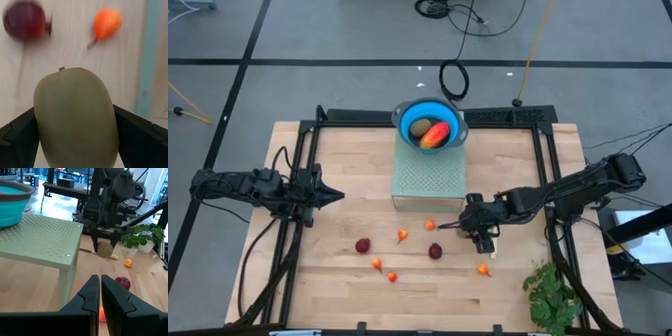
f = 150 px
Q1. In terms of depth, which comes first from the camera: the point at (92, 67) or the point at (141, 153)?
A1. the point at (141, 153)

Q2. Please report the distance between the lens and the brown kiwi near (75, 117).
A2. 0.078 meters

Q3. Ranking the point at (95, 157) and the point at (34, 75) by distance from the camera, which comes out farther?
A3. the point at (34, 75)

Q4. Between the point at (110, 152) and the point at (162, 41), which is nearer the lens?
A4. the point at (110, 152)

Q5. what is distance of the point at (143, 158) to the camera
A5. 0.072 meters

